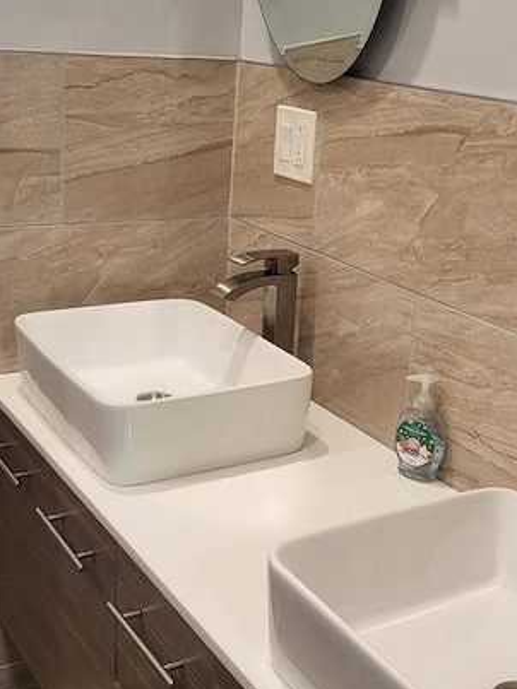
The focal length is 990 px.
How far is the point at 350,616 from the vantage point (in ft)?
3.94

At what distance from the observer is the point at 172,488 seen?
1.50 metres

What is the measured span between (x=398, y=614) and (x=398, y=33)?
88 cm

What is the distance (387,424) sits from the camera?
5.46 ft

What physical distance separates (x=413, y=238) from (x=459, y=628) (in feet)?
2.00

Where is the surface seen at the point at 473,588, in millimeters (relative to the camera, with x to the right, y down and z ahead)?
(281, 320, 1303)

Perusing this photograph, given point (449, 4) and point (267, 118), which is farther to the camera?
point (267, 118)

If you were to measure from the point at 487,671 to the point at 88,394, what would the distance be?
0.69m

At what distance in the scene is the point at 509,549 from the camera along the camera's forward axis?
4.31 feet

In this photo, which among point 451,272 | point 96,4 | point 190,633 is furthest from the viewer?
point 96,4

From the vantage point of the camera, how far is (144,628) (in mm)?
1353

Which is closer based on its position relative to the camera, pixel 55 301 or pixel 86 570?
pixel 86 570

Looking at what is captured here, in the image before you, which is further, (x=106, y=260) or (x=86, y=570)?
(x=106, y=260)

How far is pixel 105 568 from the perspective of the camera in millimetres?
1463

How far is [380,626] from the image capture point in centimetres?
122

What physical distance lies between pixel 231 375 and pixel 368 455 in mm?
330

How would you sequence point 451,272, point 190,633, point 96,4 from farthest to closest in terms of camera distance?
point 96,4, point 451,272, point 190,633

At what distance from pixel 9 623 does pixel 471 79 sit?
1.36 meters

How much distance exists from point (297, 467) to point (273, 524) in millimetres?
186

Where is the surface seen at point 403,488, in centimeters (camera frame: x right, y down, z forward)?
(22, 22, 153)

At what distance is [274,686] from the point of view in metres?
1.08

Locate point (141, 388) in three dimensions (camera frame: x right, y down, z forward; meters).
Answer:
(-0.22, 0.08, 1.86)

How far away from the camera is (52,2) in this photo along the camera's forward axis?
1747mm
